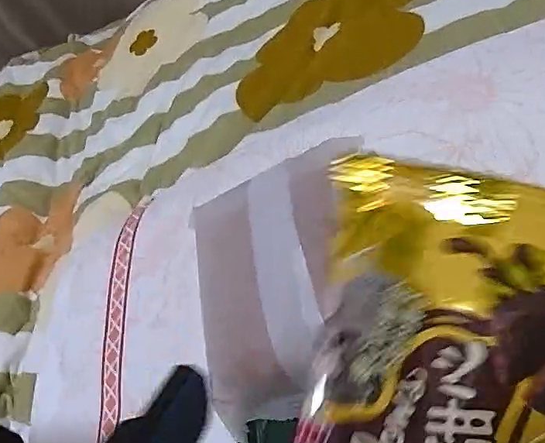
point (224,261) depth = 17.5cm
point (408,145) camera depth = 19.5cm
point (15,190) range from camera = 83.8cm
point (56,103) camera depth = 101.1cm
